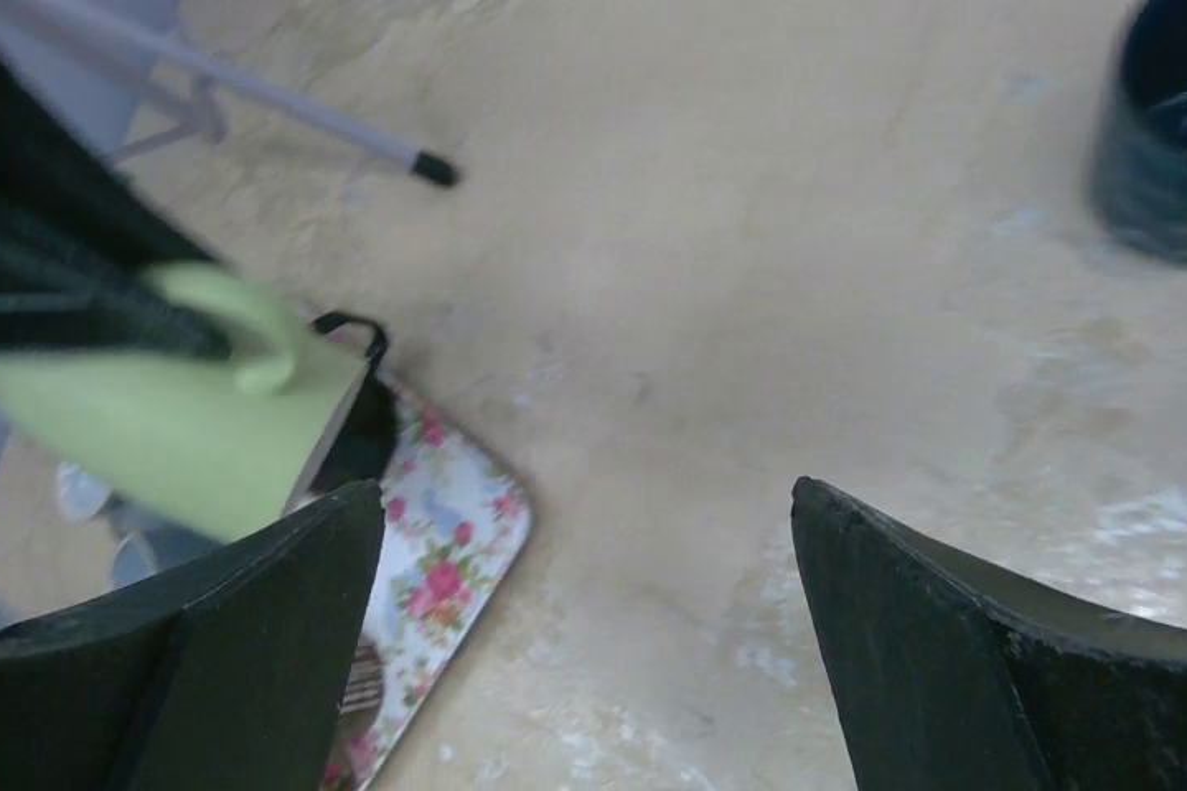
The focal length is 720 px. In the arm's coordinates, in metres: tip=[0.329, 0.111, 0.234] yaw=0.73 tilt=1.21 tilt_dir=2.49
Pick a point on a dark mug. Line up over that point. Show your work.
Dark mug: at (1154, 205)
Spot straight below the gripper: (799, 606)
Gap right in the picture ≈ 0.155 m
Gap up in the picture ≈ 0.130 m
Picture right, in the arm's axes = (cos(yaw), sin(yaw)) = (cos(0.73), sin(0.73)) = (0.745, 0.667)
Picture up, in the arm's axes = (-sin(yaw), cos(yaw)) = (-0.667, 0.745)
Move = gap right × picture right + gap up × picture up = 0.155 × (0.745, 0.667) + 0.130 × (-0.667, 0.745) = (0.029, 0.200) m
New position = tip + move = (0.329, 0.111) + (0.029, 0.200) = (0.358, 0.311) m
Length of the move = √(0.029² + 0.200²) = 0.202 m
Lined up before moving (within 0.02 m)? 0.202 ≥ 0.02, so no
